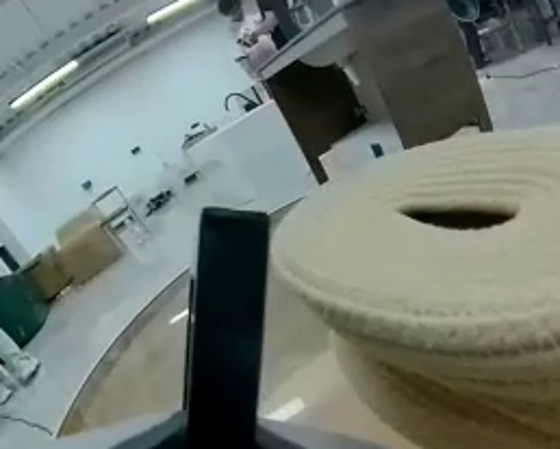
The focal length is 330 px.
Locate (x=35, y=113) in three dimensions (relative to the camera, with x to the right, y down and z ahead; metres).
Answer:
(-4.081, -2.034, 4.588)

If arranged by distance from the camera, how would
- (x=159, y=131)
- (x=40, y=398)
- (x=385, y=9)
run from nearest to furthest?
(x=385, y=9) < (x=40, y=398) < (x=159, y=131)

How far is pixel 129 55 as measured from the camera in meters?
4.967

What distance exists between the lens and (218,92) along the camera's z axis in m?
5.771

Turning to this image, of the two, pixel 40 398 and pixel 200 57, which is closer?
pixel 40 398

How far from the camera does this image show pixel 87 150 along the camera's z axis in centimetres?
507.1

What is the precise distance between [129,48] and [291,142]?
417.6cm

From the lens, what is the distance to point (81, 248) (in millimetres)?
3297

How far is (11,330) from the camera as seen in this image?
90.84 inches

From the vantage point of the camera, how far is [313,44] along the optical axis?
1.198 m

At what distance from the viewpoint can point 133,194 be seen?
5.475m

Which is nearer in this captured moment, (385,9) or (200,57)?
(385,9)

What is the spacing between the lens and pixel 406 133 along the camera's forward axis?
1128 millimetres

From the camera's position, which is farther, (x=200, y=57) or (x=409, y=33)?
(x=200, y=57)

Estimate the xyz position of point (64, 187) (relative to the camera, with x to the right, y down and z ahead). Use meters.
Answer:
(-3.747, -0.727, 5.003)

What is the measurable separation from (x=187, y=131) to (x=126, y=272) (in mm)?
3554

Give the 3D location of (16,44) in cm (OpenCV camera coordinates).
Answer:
(-320.1, -243.1, 311.5)

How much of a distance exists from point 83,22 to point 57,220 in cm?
335.0

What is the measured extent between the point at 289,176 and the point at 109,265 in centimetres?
234.4

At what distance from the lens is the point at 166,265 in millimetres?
2423

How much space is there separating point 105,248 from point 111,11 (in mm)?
3419

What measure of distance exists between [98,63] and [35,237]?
3.137 meters

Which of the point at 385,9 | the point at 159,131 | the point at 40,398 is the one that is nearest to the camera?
the point at 385,9
